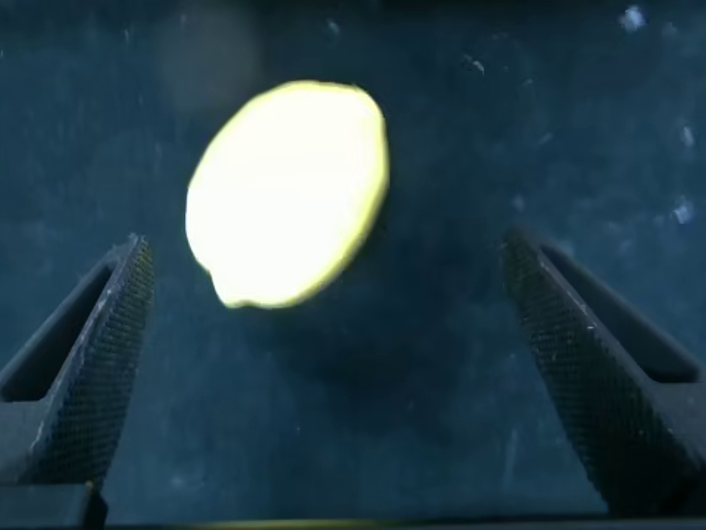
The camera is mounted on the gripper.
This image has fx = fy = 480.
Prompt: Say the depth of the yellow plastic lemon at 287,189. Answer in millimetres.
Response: 152 mm.

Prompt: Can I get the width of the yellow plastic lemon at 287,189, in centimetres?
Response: 6.7 cm.

